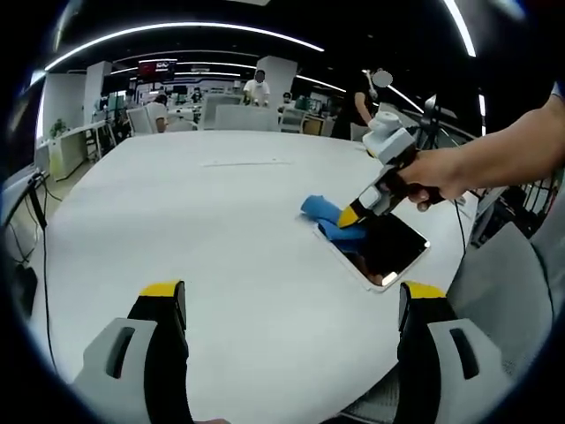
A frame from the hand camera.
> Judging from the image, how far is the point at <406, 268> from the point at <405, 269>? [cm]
0.6 cm.
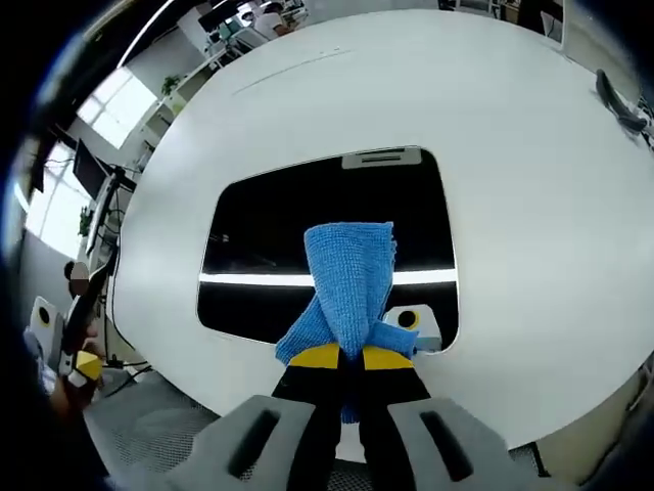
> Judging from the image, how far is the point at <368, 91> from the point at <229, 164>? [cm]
19.7 cm.
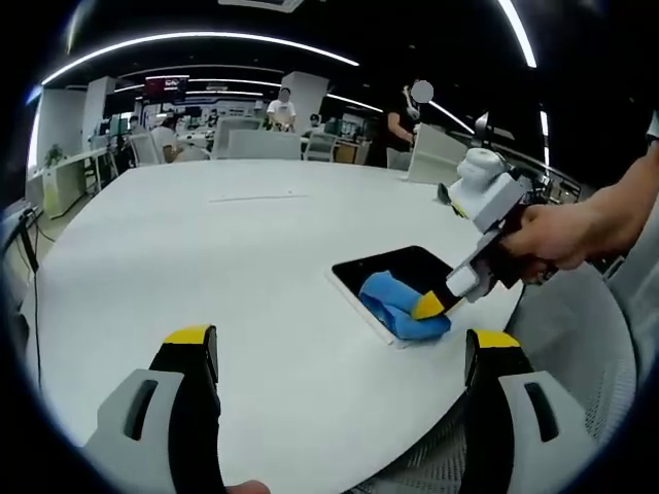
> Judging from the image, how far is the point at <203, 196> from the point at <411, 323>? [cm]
62.1 cm.
